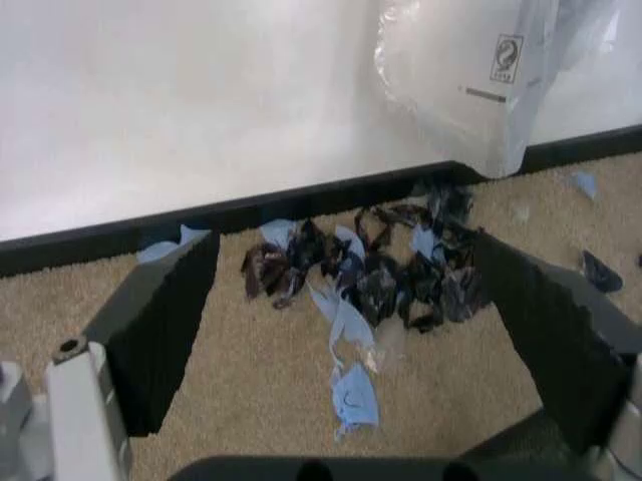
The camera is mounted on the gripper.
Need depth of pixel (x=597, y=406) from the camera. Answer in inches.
2.9
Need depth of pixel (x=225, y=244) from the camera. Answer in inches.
18.7
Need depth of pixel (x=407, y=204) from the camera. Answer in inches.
21.0
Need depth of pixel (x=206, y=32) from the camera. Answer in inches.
12.0
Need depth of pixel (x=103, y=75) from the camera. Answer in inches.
12.0
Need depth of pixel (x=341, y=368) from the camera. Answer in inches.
16.3
